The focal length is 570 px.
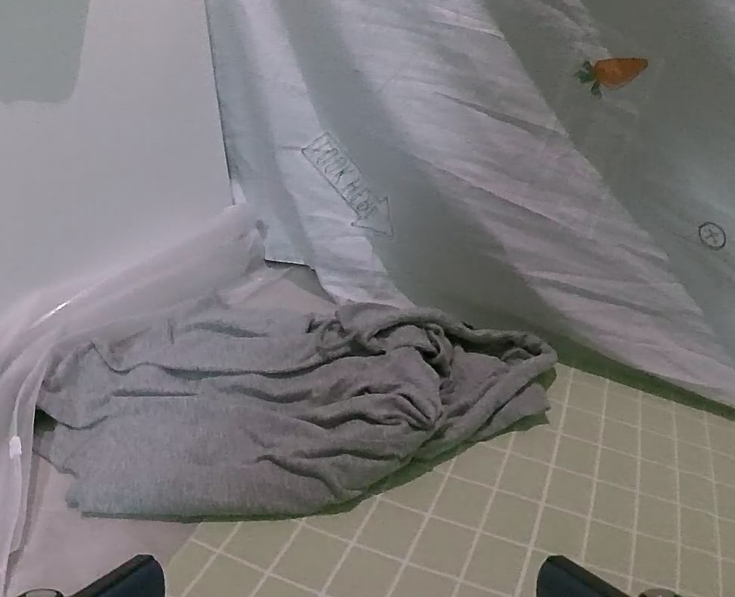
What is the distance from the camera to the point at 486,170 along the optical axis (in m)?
0.551

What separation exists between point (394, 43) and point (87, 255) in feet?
1.273

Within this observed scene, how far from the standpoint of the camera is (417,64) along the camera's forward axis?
1.777 ft

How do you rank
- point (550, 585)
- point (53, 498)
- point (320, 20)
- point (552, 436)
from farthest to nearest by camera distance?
point (320, 20), point (552, 436), point (53, 498), point (550, 585)

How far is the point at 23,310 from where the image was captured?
479mm

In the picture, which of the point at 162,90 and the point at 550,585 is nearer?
the point at 550,585

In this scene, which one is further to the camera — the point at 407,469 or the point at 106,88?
the point at 106,88

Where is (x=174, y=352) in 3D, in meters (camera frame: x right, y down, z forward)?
(-0.182, 0.047, 0.508)

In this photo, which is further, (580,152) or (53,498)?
(580,152)

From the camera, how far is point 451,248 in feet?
1.963

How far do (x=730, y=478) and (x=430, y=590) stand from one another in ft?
1.028

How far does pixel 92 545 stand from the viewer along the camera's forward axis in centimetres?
33.4

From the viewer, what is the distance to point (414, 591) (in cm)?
32.0

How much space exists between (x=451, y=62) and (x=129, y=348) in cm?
43.1

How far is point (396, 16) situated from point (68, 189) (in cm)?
37.9

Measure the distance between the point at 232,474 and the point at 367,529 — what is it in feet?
0.347

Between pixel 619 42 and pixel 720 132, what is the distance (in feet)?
0.401

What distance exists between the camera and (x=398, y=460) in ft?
1.314

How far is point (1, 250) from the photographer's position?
1.500 feet

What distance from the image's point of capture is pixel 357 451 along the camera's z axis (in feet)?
1.292

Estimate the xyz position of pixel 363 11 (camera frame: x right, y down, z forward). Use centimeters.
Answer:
(-0.3, -30.9, 54.2)

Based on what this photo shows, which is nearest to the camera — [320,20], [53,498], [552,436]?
[53,498]

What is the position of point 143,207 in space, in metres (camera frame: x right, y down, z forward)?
(-0.257, -0.115, 0.612)
